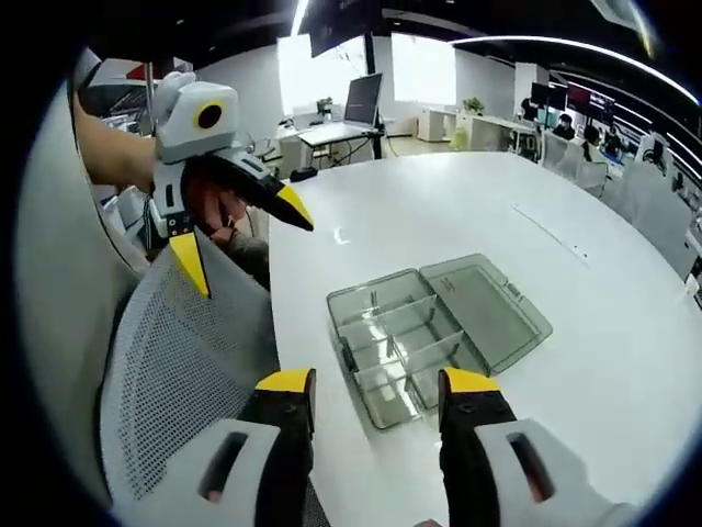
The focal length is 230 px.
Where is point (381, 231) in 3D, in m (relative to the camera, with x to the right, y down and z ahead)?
(0.023, -0.068, 0.440)

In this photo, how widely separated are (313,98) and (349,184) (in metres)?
4.124

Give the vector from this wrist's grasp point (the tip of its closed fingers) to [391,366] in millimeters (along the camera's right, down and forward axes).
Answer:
(8, 35, 68)

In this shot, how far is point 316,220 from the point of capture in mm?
492

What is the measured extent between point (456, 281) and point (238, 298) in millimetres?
298

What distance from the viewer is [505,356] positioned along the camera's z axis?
0.644ft

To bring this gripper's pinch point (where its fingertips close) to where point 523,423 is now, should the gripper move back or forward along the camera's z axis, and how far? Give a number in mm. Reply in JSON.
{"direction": "back", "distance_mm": 79}

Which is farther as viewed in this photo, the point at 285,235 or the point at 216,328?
the point at 285,235

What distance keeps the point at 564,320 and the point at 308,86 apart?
474.8cm

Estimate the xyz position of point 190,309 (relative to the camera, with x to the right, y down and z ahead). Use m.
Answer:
(-0.204, 0.048, 0.202)

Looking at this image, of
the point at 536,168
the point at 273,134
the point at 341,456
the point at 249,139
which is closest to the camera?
the point at 341,456

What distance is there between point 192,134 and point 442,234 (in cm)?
41.3

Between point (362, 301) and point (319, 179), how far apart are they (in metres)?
0.541

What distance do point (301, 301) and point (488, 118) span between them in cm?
473.9

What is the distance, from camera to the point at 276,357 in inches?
11.12

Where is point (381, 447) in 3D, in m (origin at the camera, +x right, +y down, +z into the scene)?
(0.011, 0.172, 0.171)

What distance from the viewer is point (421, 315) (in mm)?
262

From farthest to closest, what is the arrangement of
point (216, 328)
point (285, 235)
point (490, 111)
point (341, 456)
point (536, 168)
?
point (490, 111), point (536, 168), point (285, 235), point (216, 328), point (341, 456)

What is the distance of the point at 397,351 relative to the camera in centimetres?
25.1

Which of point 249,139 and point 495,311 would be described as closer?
point 495,311

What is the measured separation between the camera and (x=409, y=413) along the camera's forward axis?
195 mm

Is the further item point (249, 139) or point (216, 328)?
point (249, 139)

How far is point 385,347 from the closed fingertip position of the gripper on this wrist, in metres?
0.134

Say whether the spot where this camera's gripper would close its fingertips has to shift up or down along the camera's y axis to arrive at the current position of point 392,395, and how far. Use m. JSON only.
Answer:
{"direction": "down", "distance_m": 0.078}

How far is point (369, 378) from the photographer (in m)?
0.197

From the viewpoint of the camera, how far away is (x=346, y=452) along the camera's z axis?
168 mm

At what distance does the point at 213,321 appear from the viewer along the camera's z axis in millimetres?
227
